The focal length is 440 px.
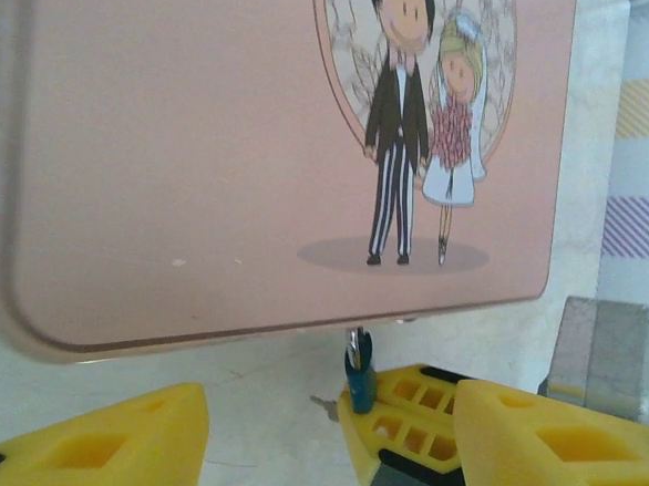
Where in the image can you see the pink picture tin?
(199, 150)

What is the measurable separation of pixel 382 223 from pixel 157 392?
0.078 metres

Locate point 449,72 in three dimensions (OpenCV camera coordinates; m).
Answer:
(0.044, -0.060, 0.151)

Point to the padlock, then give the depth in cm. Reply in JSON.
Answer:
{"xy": [360, 378], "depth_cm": 18.5}

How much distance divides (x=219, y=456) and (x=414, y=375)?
0.320 feet

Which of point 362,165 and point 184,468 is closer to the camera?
point 184,468

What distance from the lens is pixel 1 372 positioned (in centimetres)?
14.1

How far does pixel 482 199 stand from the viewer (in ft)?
0.573

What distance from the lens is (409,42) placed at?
0.442ft

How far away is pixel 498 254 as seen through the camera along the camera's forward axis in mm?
189

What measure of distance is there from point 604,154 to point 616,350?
0.557 metres

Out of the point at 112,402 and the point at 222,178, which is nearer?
the point at 222,178

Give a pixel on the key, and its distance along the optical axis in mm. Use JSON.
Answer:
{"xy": [326, 405], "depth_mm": 247}

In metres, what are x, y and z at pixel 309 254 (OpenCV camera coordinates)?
(-0.004, 0.003, 0.114)

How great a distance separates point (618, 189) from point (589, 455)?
2.311ft

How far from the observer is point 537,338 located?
0.461 meters

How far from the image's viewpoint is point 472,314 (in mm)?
356

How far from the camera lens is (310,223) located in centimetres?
11.4

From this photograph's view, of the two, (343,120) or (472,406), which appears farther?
(343,120)

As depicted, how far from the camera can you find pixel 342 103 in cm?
11.8
